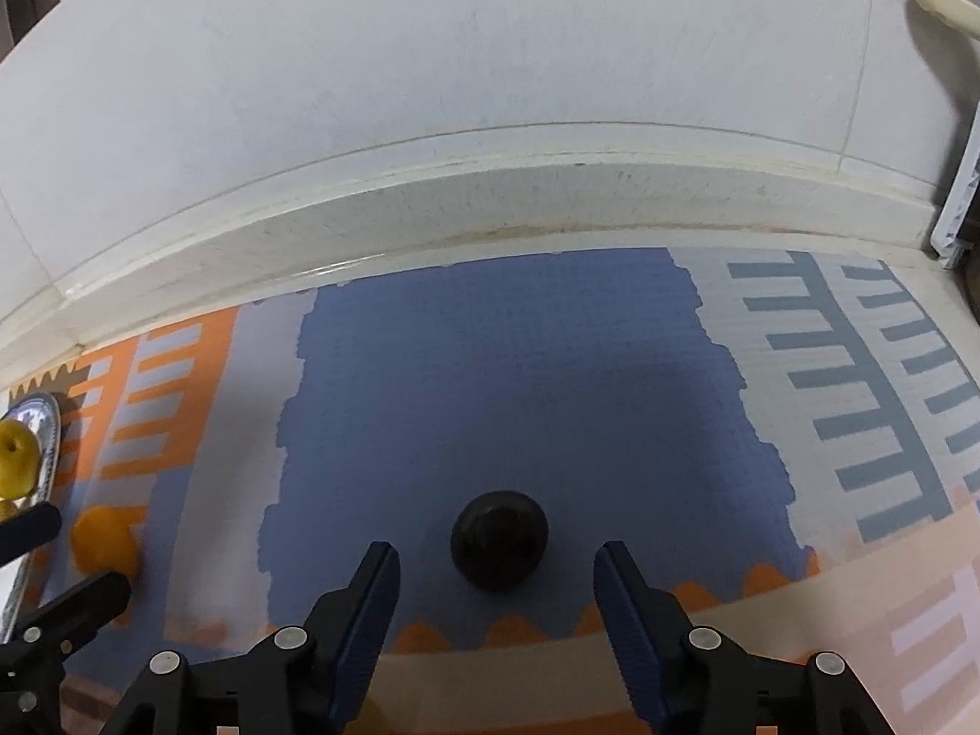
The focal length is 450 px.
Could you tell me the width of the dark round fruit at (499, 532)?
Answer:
~1.2in
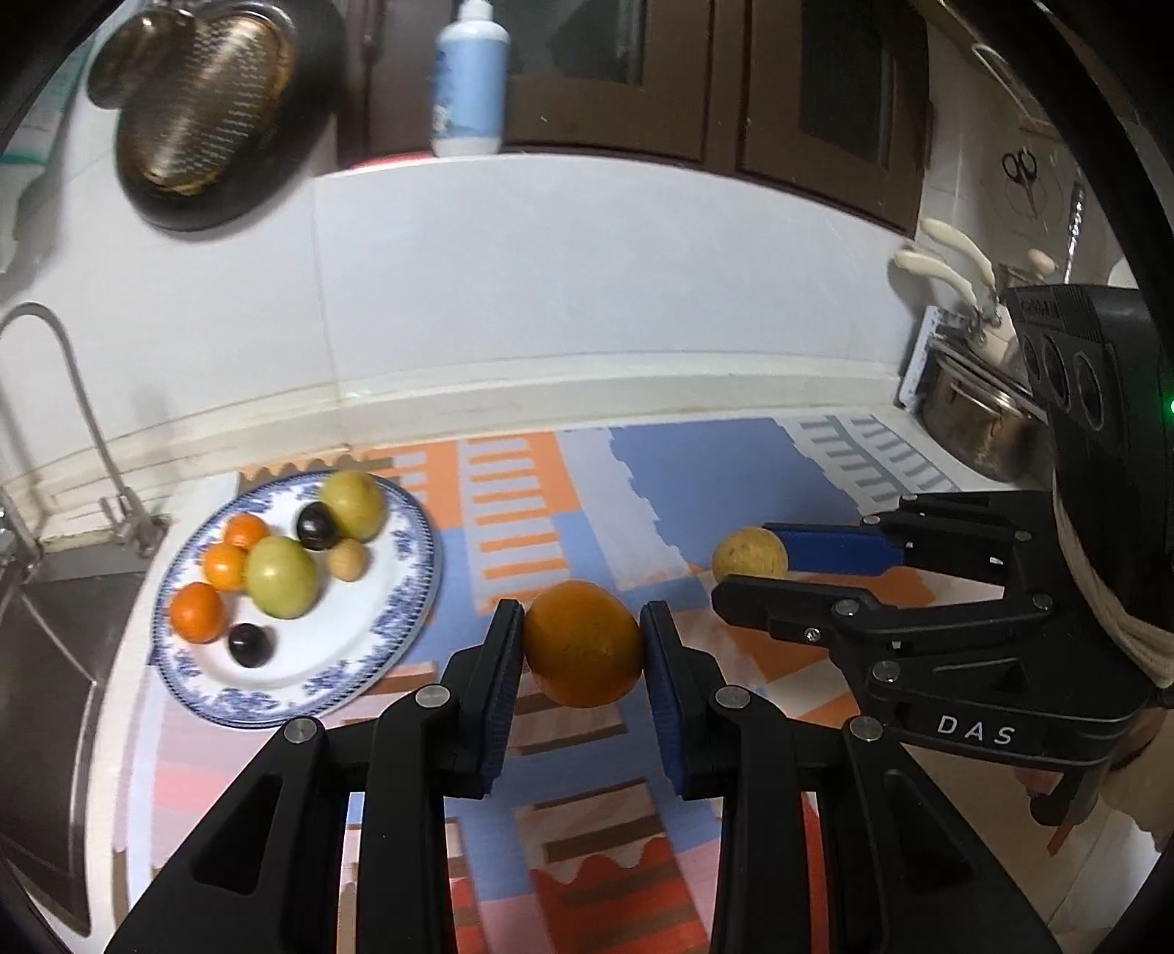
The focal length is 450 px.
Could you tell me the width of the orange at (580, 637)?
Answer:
~1.2in
